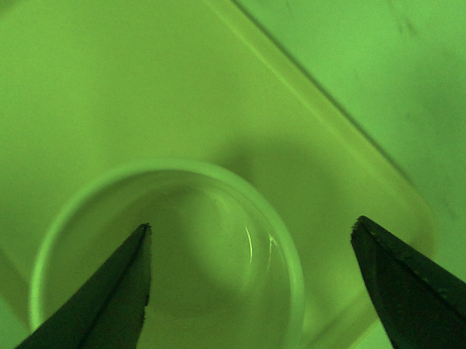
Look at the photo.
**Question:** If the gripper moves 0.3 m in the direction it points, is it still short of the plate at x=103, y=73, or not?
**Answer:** no

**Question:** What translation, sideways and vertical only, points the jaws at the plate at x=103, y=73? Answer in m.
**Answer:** 0.082 m left; 0.003 m up

